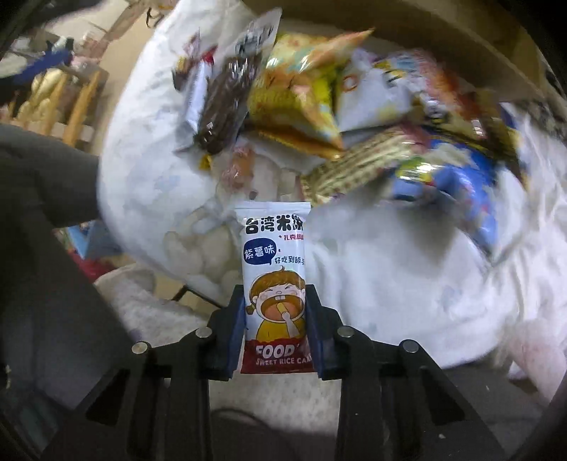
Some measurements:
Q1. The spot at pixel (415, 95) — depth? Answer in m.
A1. 0.091 m.

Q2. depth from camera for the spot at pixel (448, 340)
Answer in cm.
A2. The depth is 12.2 cm.

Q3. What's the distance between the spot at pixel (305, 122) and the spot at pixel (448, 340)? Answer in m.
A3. It's about 0.197 m.

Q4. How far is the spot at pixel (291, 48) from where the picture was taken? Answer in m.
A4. Somewhere near 0.100 m.

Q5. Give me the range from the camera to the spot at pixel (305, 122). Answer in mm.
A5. Close to 111 mm.

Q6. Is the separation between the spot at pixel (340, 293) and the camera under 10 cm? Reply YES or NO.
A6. NO

